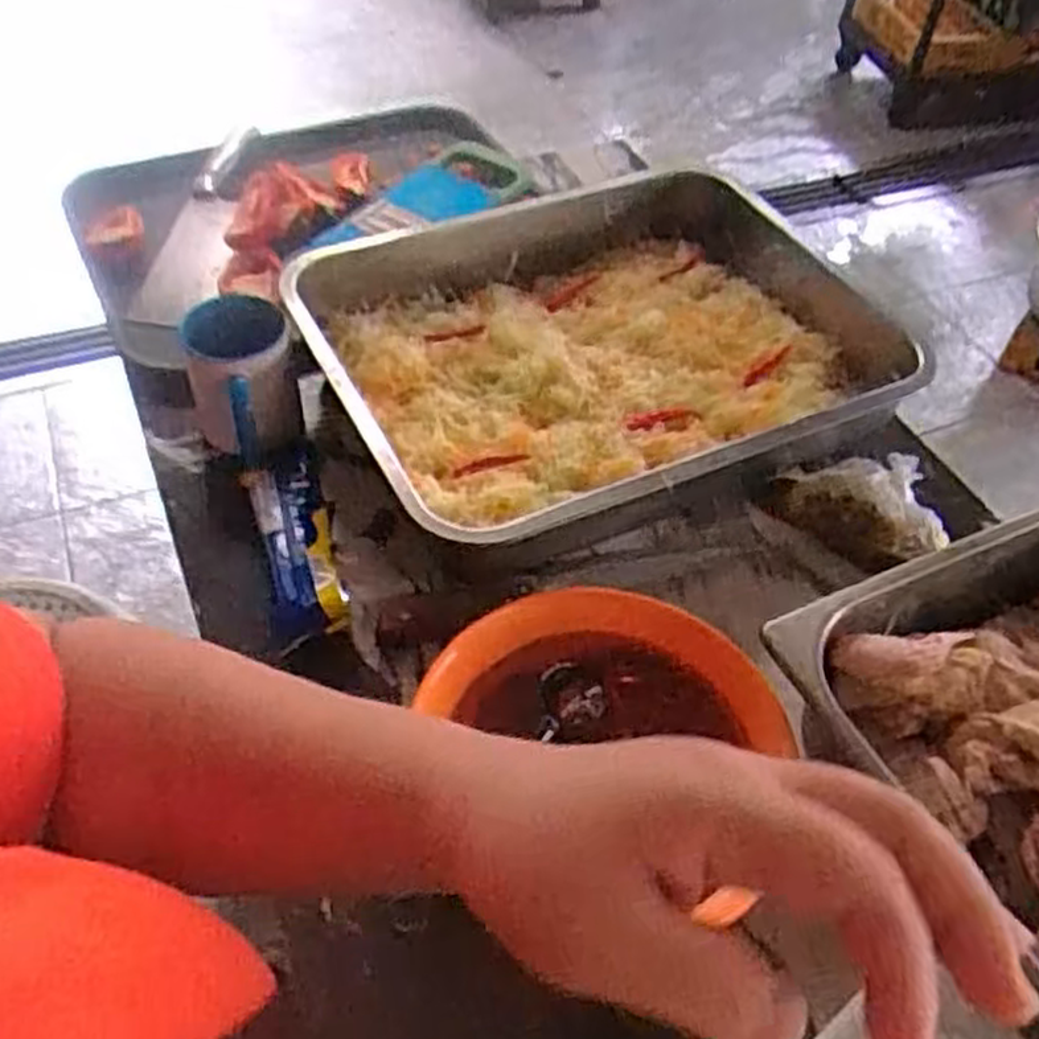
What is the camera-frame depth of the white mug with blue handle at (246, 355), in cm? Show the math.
Edges: (237, 293), (237, 454)
Real size across the line of sight ~ 12.3 cm
Apparent size = 454 - 293 = 161 px
Focal length ~ 970 px
Distance from the camera = focal length * real size / apparent size = 970 * 12.3 / 161 = 74.1 cm
